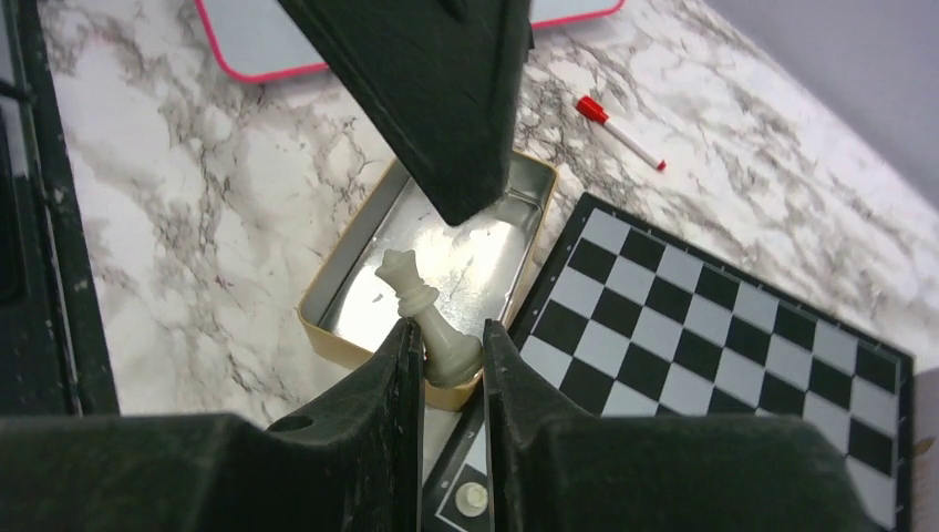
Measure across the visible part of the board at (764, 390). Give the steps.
Actual span ~ 27.6 cm
Edges: (539, 277), (908, 462)
Span in the image = sqrt((908 - 539)**2 + (462 - 277)**2) = 413 px
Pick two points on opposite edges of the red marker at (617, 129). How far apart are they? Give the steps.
Actual span ~ 10.3 cm
Edges: (579, 101), (665, 165)
Span in the image = sqrt((665 - 579)**2 + (165 - 101)**2) = 107 px
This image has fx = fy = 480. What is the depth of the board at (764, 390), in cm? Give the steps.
Distance = focal length * actual span / span in the image = 480 * 27.6 / 413 = 32.1 cm
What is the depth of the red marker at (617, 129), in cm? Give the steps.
Distance = focal length * actual span / span in the image = 480 * 10.3 / 107 = 46.2 cm
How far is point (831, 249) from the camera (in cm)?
42.8
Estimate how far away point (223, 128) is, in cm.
40.6
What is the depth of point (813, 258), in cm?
42.0
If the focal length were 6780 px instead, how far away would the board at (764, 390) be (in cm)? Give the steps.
Distance = focal length * actual span / span in the image = 6780 * 27.6 / 413 = 453.1 cm
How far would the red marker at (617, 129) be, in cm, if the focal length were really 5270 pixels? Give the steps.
Distance = focal length * actual span / span in the image = 5270 * 10.3 / 107 = 507.3 cm
